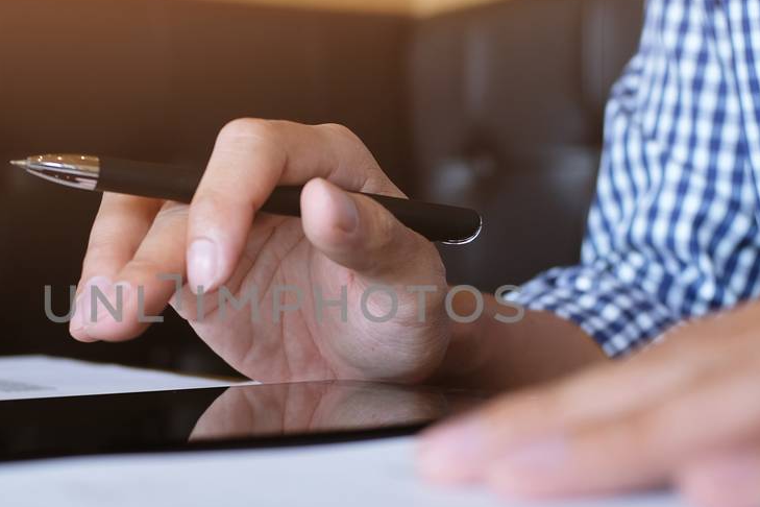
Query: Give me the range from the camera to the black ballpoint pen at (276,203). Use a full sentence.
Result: The depth of the black ballpoint pen at (276,203) is 536 mm.
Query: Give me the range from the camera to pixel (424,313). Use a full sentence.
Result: The depth of pixel (424,313) is 567 mm.
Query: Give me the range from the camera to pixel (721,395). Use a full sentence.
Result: The depth of pixel (721,395) is 327 mm.
